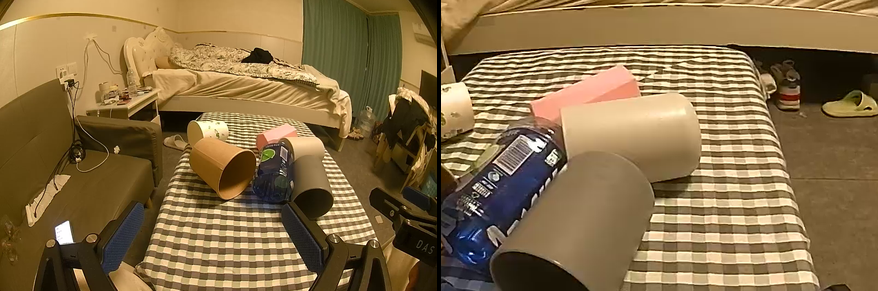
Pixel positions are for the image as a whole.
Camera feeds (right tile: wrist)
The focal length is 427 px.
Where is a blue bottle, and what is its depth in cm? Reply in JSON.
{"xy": [501, 191], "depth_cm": 25.6}
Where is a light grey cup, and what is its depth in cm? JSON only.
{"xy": [632, 132], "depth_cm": 30.4}
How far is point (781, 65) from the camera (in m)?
1.462
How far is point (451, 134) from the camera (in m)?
0.406
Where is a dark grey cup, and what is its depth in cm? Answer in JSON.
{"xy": [574, 243], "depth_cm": 21.1}
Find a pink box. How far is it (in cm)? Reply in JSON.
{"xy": [587, 91], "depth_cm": 37.5}
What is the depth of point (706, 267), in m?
0.274
